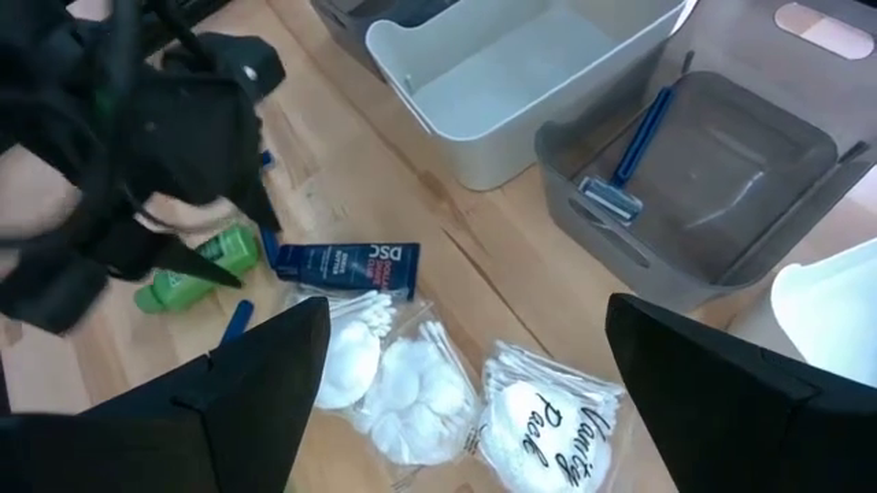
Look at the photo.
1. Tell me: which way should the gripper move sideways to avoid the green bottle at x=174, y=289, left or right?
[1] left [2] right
[2] right
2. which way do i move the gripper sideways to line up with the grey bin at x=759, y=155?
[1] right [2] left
[1] right
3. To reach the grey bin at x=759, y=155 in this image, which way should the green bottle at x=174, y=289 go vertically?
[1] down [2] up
[2] up
